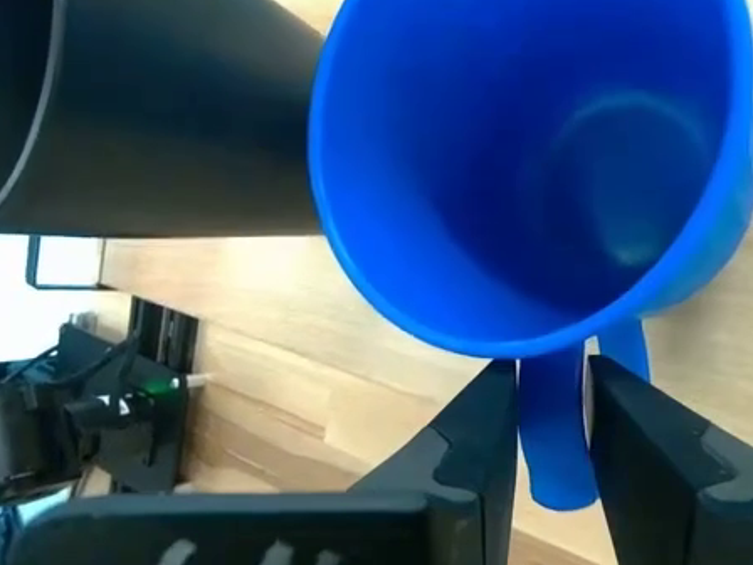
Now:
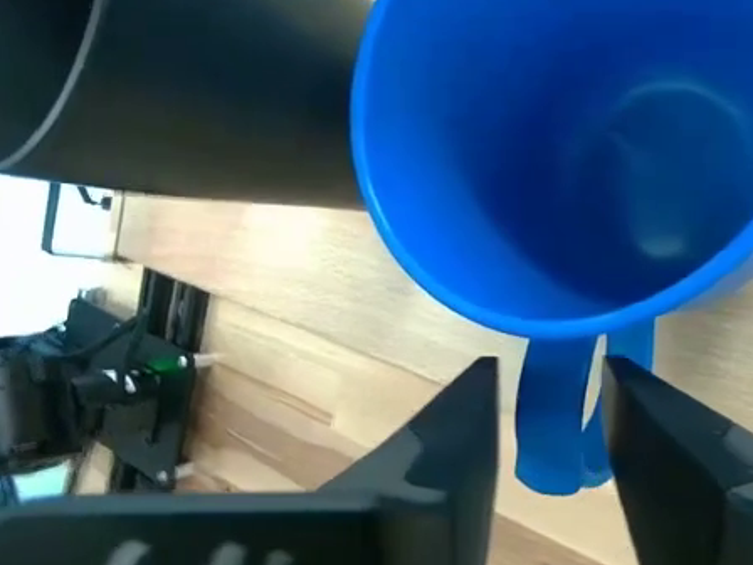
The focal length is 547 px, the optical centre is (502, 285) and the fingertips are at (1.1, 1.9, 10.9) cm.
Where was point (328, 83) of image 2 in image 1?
[288, 117]
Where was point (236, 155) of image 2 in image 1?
[202, 193]
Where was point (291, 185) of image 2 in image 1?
[259, 217]
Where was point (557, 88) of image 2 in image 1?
[506, 112]
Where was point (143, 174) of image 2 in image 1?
[117, 216]
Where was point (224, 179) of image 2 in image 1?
[195, 214]
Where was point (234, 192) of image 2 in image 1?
[205, 227]
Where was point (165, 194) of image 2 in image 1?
[139, 236]
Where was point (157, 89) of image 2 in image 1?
[121, 139]
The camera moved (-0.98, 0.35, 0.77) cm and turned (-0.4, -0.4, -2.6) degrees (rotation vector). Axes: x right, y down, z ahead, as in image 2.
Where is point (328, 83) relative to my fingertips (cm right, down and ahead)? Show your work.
Same point in image 1: (288, 117)
Lens distortion: small
Without the rotation = (288, 117) rotated by (0.4, 0.4, 2.6) degrees = (300, 104)
Disparity in x = 300 - 328 = -28 px
Pixels from centre = 300 - 502 = -202 px
Depth = (focal length × move right - pixels from centre × move ahead) / disparity = (547 × (-0.98) - (-202) × 0.77) / (-28) = (-536.06 - (-155.54)) / (-28) = -380.52 / (-28) = 13.6 cm
Right of the camera = (x - centre x) × depth / focal length = (328 - 502) × 13.6 / 547 = -4.3 cm
Down from the camera = (y - centre y) × depth / focal length = (83 - 285) × 13.6 / 547 = -5.0 cm
Offset = (right, down, depth) - fingertips = (-4.3, -5.0, 13.6) - (1.1, 1.9, 10.9) = (-5.4, -6.9, 2.7) cm
Between the fingers? no
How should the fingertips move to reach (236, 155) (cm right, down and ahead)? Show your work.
Same point in image 1: (202, 193)
Lens distortion: small
Without the rotation = (202, 193) rotated by (0.4, 0.4, 2.6) degrees = (211, 176)
Disparity in x = 211 - 236 = -25 px
Pixels from centre = 211 - 502 = -291 px
Depth = (focal length × move right - pixels from centre × move ahead) / disparity = (547 × (-0.98) - (-291) × 0.77) / (-25) = (-536.06 - (-224.07)) / (-25) = -311.99 / (-25) = 12.5 cm
Right of the camera = (x - centre x) × depth / focal length = (236 - 502) × 12.5 / 547 = -6.1 cm
Down from the camera = (y - centre y) × depth / focal length = (155 - 285) × 12.5 / 547 = -3.0 cm
Offset = (right, down, depth) - fingertips = (-6.1, -3.0, 12.5) - (1.1, 1.9, 10.9) = (-7.2, -4.9, 1.6) cm
Between the fingers? no
